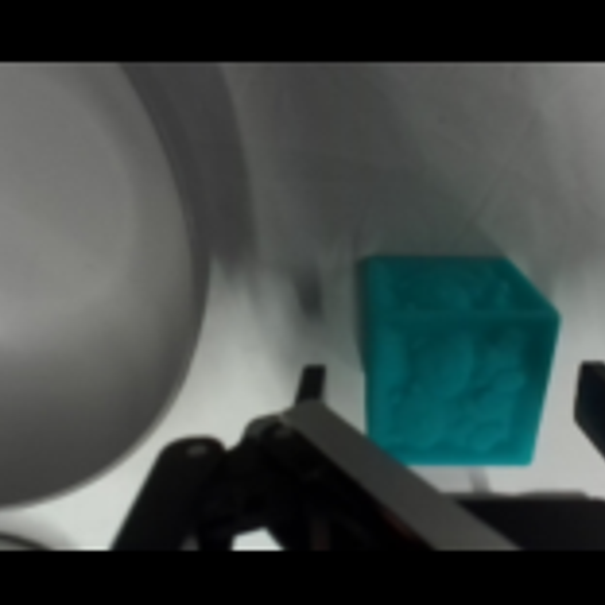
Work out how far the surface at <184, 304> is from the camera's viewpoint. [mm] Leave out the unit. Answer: 163
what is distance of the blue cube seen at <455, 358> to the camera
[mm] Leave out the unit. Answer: 133
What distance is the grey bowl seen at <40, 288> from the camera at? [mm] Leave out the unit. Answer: 190
